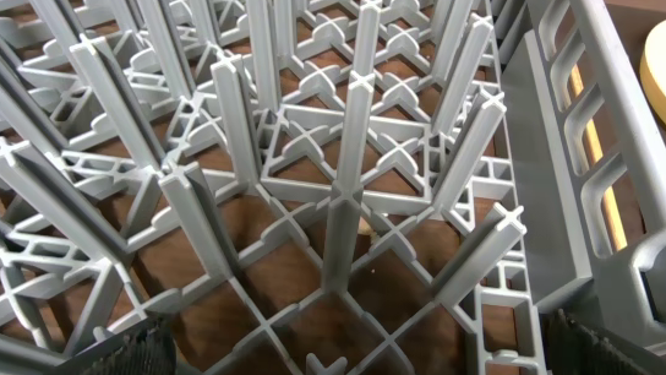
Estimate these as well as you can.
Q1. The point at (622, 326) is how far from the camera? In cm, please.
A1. Approx. 13.0 cm

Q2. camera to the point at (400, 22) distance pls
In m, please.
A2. Approx. 0.313 m

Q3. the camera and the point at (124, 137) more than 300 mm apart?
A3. Nope

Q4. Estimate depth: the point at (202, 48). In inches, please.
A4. Approx. 10.5 in

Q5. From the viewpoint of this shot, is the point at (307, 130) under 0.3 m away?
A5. Yep

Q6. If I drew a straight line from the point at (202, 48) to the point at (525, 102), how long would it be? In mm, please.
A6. Approx. 207 mm

